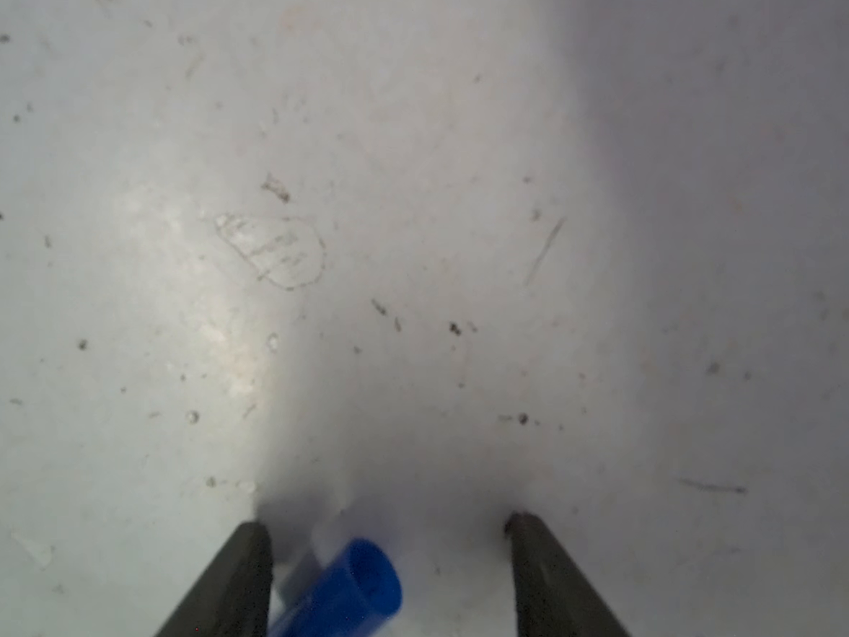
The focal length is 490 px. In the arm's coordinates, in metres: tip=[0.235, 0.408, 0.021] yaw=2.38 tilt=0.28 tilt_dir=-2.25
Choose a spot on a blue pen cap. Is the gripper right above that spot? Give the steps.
Blue pen cap: pixel (336, 612)
Spot straight below the gripper: (378, 536)
Offset right in the picture ≈ -0.007 m
Offset up in the picture ≈ -0.007 m
Picture right, in the arm's axes = (cos(yaw), sin(yaw)) = (cos(2.38), sin(2.38)) = (-0.724, 0.690)
Picture up, in the arm's axes = (-sin(yaw), cos(yaw)) = (-0.690, -0.724)
Move = offset right × picture right + offset up × picture up = -0.007 × (-0.724, 0.690) + (-0.007) × (-0.690, -0.724) = (0.010, 0.000) m
New position = tip + move = (0.235, 0.408) + (0.010, 0.000) = (0.245, 0.408) m
Distance to move = √(0.010² + 0.000²) = 0.010 m
Lined up (within 0.02 m)? 0.010 < 0.02, so yes
